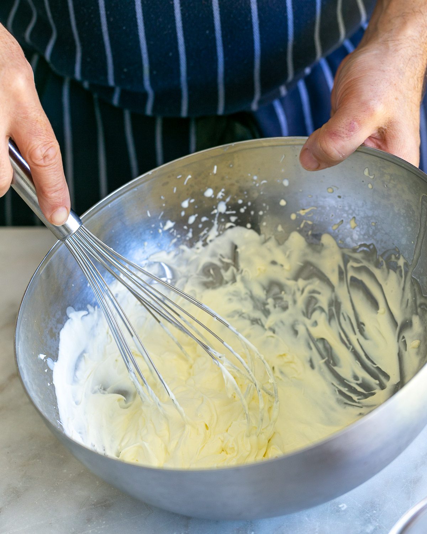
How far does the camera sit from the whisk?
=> It's 453 millimetres away.
